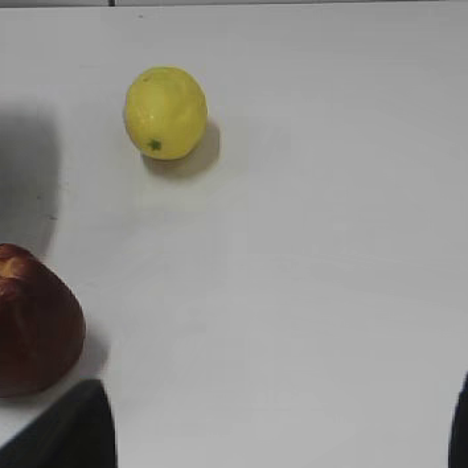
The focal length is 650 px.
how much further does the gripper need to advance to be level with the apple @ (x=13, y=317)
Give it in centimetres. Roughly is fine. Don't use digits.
nineteen centimetres
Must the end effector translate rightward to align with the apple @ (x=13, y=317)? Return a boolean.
false
